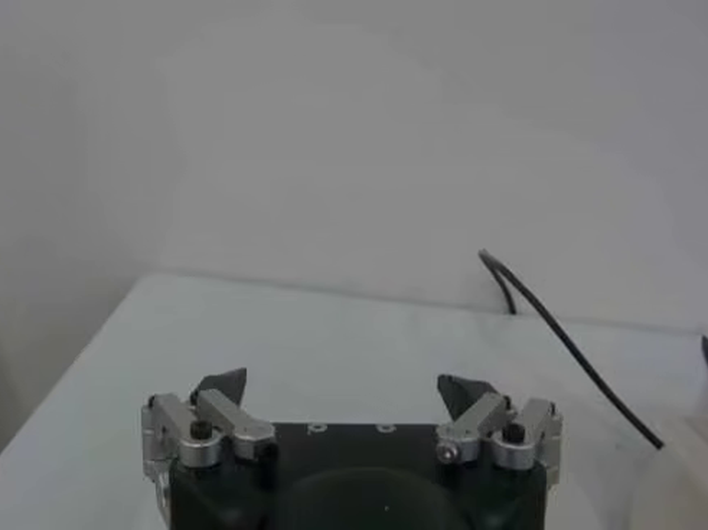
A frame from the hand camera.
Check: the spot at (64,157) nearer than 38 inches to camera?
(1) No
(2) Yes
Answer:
2
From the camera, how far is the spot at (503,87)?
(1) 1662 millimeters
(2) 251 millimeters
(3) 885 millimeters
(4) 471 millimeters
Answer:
4
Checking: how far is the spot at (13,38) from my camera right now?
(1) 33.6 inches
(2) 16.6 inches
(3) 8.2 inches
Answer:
2
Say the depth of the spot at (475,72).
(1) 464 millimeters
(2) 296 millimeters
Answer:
1
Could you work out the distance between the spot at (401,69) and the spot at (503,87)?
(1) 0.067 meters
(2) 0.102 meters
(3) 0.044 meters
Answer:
2
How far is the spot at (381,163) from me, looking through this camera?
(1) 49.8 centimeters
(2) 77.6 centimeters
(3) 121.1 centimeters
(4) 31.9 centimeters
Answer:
1
